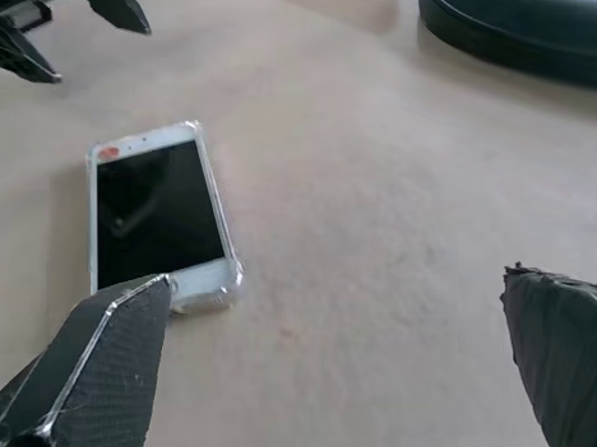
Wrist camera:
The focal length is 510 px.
How far is the surface at 17,404 from where the picture was taken? -> 5.9 centimeters
depth from camera for the surface at 235,32 -> 35.7 centimeters
Is the gap between the camera and the surface at 223,54 smaller than 53 centimeters? Write 1 for yes and 0 for no. -> 1
